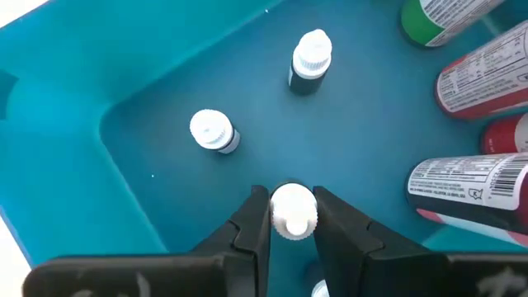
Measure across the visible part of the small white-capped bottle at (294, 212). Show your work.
Real size ≈ 1.8 cm
Edge pixels: (294, 183), (294, 239)
Size in the image = 239 - 183 = 56 px
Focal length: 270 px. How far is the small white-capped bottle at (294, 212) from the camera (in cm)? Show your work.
Depth = focal length × real size / size in the image = 270 × 1.8 / 56 = 8.7 cm
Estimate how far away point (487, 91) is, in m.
0.129
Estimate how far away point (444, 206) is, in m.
0.121
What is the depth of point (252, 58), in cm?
15.9
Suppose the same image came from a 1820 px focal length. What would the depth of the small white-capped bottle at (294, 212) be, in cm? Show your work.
Depth = focal length × real size / size in the image = 1820 × 1.8 / 56 = 58.5 cm
